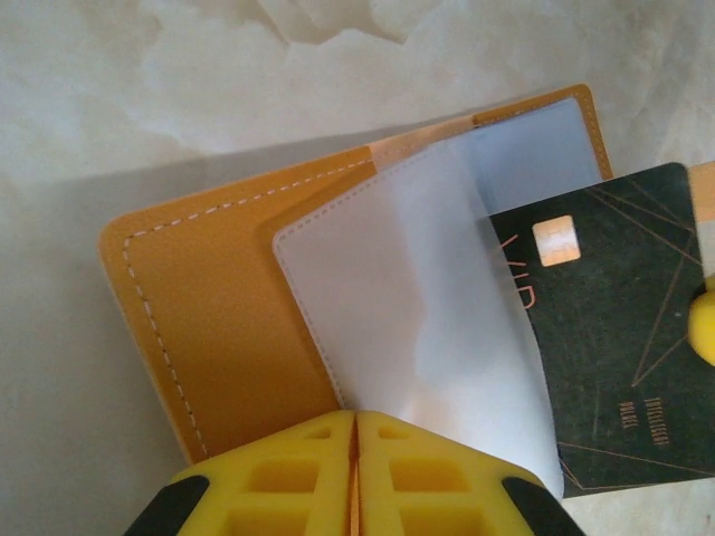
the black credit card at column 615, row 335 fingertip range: 0.066 m
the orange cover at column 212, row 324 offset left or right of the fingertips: left 0.025 m
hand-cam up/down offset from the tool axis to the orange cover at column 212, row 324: up 0.029 m
